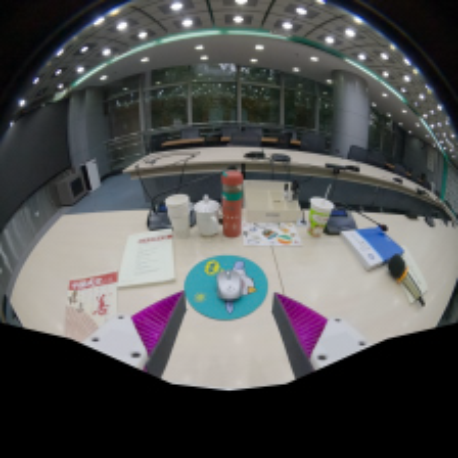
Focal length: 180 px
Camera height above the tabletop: 38.3 cm
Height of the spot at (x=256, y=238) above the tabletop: 0.0 cm
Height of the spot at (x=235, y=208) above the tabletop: 11.3 cm
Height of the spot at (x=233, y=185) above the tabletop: 19.1 cm
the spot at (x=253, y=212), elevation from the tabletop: 4.5 cm
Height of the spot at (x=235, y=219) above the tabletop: 7.4 cm
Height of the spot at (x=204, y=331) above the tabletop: 0.0 cm
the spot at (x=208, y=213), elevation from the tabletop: 10.0 cm
